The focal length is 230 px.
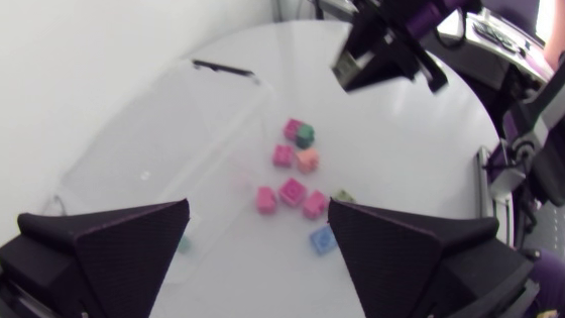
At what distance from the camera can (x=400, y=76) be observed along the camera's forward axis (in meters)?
0.199

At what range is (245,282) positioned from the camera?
0.280 metres

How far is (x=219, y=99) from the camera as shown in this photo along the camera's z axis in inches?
12.53

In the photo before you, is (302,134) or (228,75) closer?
(228,75)

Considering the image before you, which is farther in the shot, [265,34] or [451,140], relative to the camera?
[265,34]

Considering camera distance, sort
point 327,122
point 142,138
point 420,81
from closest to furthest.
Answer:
point 142,138, point 327,122, point 420,81

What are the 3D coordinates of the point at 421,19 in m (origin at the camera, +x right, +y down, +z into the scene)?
(0.143, -0.133, 0.165)

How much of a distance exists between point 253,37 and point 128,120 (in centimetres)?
59.4

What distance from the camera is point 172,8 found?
56.2cm

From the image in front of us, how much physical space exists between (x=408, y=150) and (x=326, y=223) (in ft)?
0.696

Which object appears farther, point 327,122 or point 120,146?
point 327,122

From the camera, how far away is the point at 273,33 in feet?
2.381

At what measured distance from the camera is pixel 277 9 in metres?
0.769

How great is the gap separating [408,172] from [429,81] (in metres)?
0.225

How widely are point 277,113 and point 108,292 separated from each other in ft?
1.476

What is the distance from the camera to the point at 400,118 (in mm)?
436

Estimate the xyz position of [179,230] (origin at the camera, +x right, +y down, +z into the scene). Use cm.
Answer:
(-4.6, 3.3, 9.2)

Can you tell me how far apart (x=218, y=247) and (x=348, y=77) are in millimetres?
288

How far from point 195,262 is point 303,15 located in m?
1.478

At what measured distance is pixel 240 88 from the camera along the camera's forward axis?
0.274m

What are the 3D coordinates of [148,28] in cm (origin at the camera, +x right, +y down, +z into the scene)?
(-39.3, -39.1, 51.9)

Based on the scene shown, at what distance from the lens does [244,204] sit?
1.155ft

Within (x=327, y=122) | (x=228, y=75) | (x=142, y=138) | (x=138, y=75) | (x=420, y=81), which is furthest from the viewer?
(x=138, y=75)
